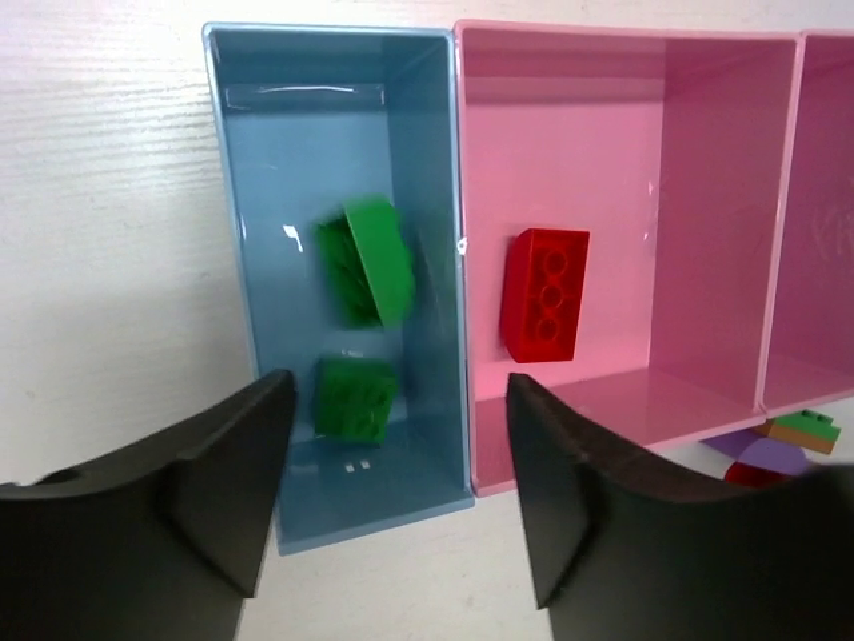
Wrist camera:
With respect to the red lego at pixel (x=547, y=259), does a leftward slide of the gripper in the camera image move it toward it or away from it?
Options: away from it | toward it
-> away from it
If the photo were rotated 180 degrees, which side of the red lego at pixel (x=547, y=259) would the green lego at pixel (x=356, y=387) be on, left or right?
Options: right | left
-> right
